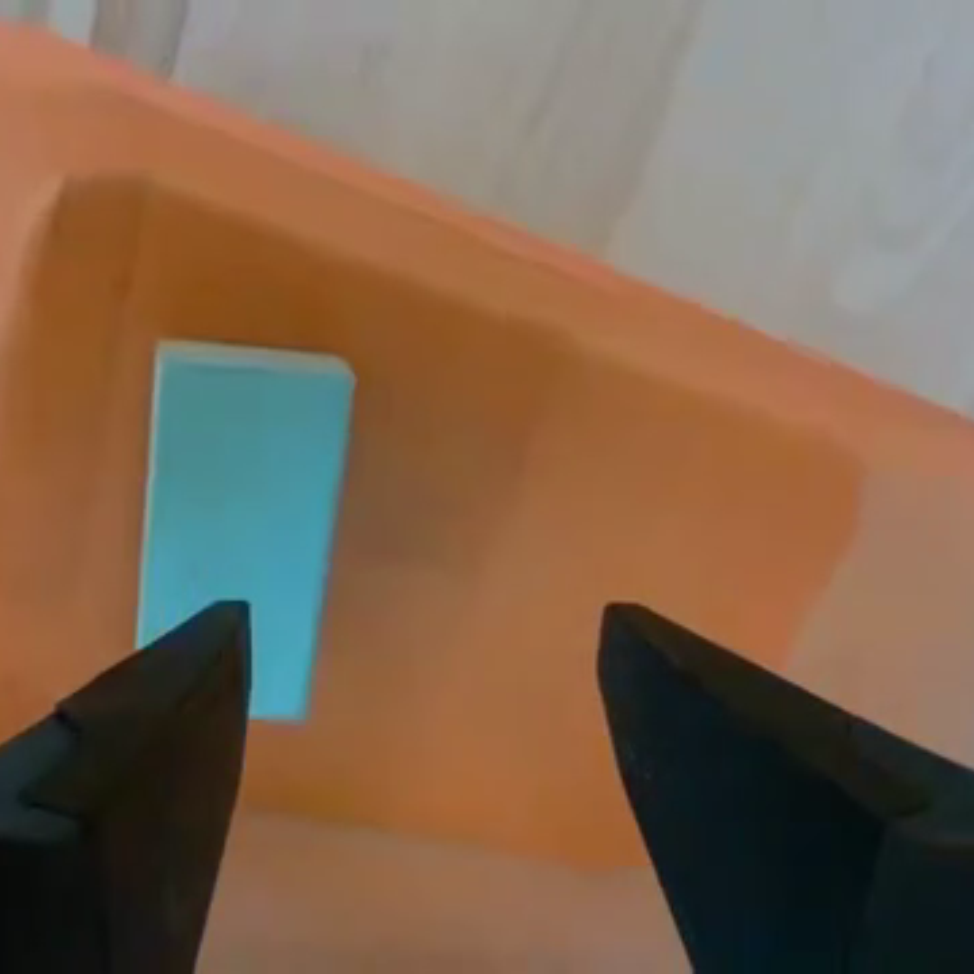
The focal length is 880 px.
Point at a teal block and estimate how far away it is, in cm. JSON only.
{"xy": [252, 528], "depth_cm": 13.7}
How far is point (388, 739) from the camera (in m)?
0.18
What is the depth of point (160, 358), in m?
0.13
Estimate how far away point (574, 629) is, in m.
0.18
